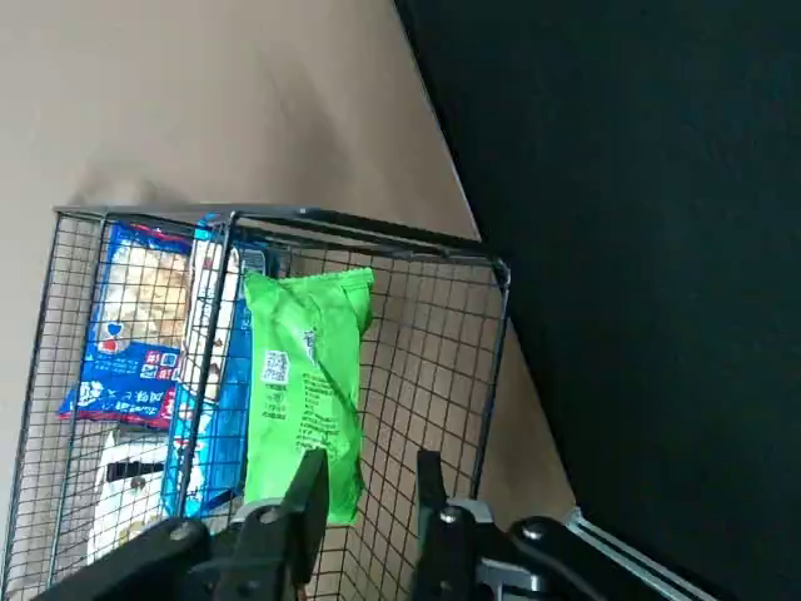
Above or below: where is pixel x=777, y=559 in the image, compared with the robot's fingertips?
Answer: Below.
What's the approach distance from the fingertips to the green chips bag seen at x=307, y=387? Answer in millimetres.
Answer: 22 millimetres.
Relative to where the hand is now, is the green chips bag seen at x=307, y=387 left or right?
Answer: Left.
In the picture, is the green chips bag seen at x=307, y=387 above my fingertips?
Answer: Yes.
